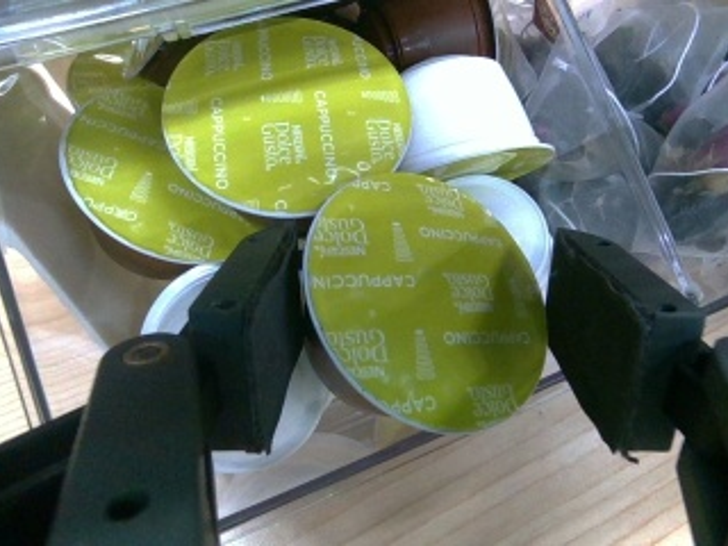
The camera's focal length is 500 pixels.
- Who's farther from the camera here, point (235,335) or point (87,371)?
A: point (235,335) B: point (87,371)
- B
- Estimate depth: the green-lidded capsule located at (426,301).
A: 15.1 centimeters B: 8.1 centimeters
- B
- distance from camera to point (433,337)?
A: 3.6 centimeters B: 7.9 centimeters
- B
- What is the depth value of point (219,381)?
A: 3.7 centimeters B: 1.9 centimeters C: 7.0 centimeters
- C
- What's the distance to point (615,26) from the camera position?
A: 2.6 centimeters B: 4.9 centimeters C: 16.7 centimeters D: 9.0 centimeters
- C
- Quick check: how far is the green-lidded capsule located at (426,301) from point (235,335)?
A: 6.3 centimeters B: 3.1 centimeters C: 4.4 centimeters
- B
